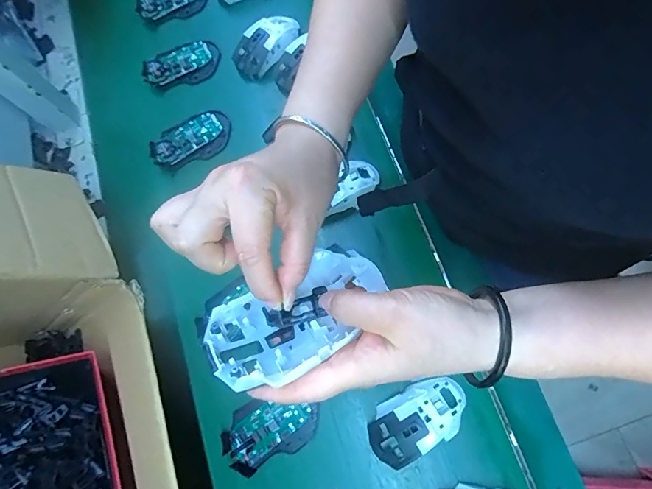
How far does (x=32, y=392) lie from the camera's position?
442 millimetres

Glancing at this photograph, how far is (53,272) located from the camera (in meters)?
0.398

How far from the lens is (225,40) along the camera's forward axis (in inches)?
26.42

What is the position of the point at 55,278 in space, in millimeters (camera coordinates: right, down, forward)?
(-243, 30, 402)

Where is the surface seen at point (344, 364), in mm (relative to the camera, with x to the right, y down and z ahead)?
(11, 68, 238)

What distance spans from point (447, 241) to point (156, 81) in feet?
1.632

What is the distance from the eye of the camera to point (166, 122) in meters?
0.635

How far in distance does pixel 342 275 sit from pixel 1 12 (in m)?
0.706

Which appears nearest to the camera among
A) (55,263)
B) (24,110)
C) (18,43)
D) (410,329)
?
(410,329)

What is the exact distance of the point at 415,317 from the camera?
226mm

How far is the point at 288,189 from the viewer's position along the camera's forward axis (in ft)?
0.807

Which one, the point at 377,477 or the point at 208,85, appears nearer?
the point at 377,477

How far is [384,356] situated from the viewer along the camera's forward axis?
0.231 m

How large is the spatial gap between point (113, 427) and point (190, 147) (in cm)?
36.7

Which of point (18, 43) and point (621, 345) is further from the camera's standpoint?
point (18, 43)

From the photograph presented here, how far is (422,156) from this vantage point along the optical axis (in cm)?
41.2

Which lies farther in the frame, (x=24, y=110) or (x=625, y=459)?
(x=625, y=459)

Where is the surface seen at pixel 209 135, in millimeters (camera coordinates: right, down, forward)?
(-164, -156, 617)

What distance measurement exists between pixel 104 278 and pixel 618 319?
438mm

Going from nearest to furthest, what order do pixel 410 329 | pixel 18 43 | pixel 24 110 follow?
pixel 410 329, pixel 24 110, pixel 18 43

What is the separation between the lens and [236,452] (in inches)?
18.30

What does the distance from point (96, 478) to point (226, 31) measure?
616 millimetres

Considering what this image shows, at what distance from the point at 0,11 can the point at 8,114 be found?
0.620ft
